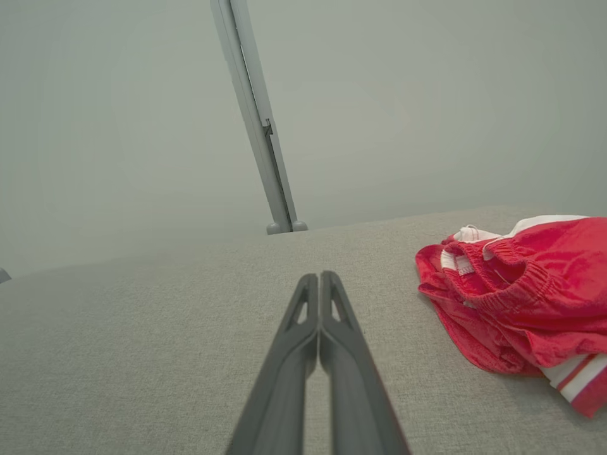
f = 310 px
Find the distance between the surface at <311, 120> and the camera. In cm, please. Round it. 73
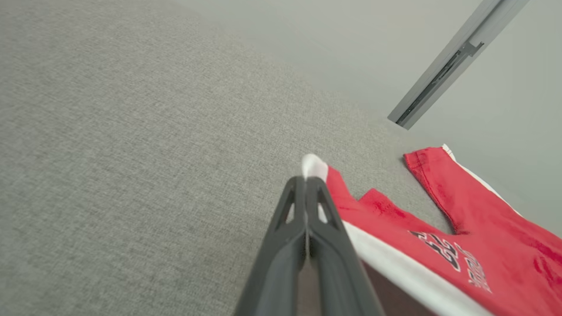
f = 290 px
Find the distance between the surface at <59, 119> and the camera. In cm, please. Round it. 18
